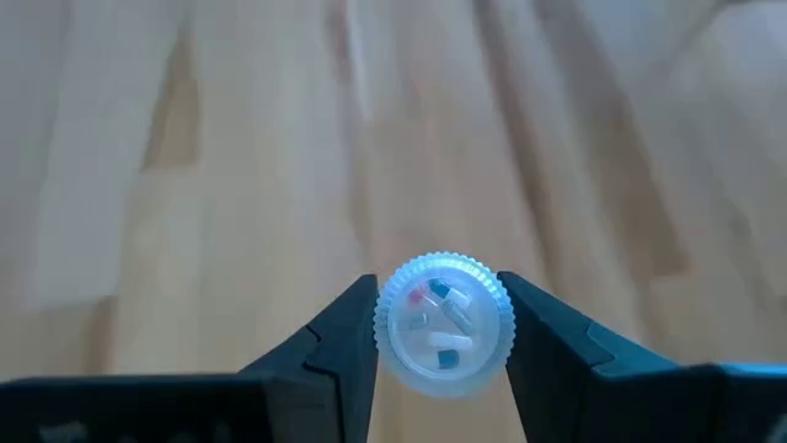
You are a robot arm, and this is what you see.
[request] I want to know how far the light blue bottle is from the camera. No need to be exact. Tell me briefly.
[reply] Approximately 88 mm.
